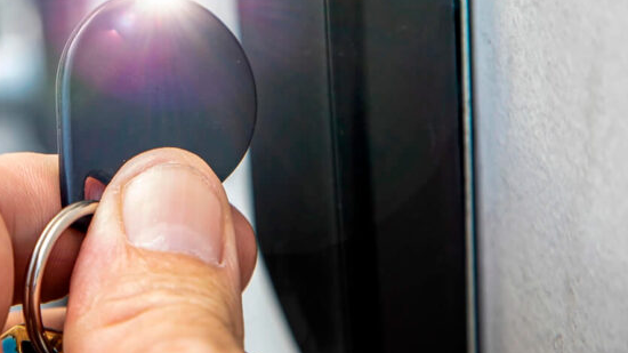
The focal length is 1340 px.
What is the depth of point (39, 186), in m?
0.228
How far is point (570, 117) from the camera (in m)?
0.188
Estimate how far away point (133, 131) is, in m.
0.223
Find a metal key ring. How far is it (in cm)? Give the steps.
Location: (39, 273)
Opposite edges: (33, 346), (65, 206)
Size in the image = √((65 - 33)² + (346 - 206)²) = 144 px
True size ≈ 2.2 cm
Distance = focal length · true size / size in the image = 1340 · 2.2 / 144 = 20.5 cm
